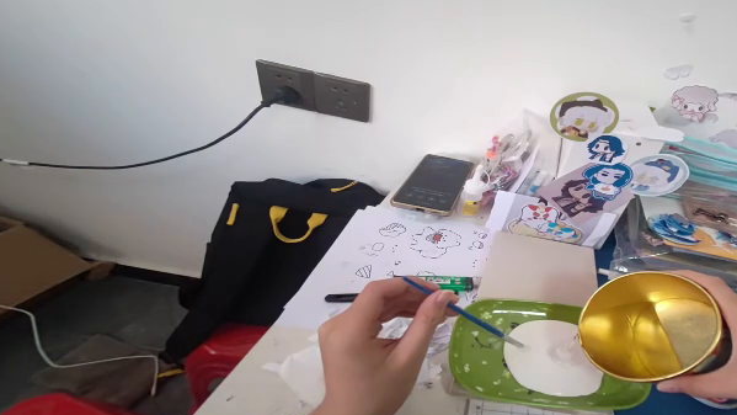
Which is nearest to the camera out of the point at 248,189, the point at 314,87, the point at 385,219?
the point at 385,219

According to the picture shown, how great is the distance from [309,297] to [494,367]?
0.669ft

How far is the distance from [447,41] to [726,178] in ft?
1.870

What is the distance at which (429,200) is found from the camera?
0.524 metres

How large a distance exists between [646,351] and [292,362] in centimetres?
30.2

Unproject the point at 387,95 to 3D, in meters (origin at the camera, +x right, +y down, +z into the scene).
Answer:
(0.037, -0.272, 0.742)

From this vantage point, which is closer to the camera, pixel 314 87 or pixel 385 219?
pixel 385 219

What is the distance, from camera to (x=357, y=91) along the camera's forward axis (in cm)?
65.9

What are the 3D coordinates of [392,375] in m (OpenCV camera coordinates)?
(0.016, 0.134, 0.248)

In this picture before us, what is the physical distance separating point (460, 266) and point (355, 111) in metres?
0.400

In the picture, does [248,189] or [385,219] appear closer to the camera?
[385,219]

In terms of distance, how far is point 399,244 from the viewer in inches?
19.73

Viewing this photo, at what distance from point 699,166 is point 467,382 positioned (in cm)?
42.3

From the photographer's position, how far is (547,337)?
0.329m

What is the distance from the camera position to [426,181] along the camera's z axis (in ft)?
1.814

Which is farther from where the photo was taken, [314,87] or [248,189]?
[248,189]

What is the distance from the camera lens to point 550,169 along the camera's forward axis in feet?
1.389

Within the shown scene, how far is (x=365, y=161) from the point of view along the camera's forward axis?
81.7cm

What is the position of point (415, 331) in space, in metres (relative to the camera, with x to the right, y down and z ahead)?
(0.030, 0.103, 0.252)

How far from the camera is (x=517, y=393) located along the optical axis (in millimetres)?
293

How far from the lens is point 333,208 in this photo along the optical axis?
2.616 ft

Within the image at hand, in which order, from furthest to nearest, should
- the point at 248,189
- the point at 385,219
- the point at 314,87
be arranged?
the point at 248,189, the point at 314,87, the point at 385,219

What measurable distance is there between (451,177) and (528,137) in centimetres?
13.9
